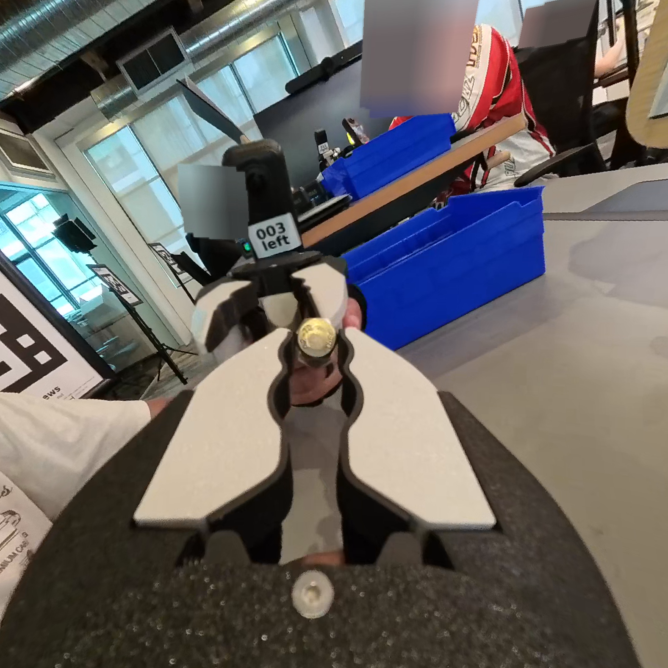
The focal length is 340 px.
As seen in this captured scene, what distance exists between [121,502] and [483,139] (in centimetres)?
94.8

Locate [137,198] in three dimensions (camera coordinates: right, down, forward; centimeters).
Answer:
(-268.3, -181.5, 464.0)

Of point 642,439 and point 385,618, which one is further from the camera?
point 642,439

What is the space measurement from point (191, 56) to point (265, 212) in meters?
4.663

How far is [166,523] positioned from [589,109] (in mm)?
1664

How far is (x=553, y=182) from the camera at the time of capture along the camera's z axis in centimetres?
77.4

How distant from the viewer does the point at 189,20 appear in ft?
12.477

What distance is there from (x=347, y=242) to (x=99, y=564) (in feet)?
2.766

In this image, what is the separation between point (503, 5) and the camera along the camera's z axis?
182.31 inches

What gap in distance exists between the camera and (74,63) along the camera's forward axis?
11.901 feet

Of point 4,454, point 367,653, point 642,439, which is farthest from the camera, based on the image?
point 4,454

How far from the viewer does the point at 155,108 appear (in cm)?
437.8

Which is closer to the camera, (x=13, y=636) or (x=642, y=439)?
(x=13, y=636)

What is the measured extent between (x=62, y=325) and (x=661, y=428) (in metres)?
0.836

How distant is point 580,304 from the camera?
358mm

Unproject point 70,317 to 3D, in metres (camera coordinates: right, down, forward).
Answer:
(-3.478, -0.200, 4.319)

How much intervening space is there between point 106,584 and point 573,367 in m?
0.331

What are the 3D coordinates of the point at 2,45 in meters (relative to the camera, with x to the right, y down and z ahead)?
(-2.330, -1.999, 2.419)

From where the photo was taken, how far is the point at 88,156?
14.281ft

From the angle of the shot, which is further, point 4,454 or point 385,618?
point 4,454

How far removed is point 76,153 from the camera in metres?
4.242

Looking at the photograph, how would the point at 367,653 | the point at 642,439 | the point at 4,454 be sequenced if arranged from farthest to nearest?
the point at 4,454 > the point at 642,439 > the point at 367,653

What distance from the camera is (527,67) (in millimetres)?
1441
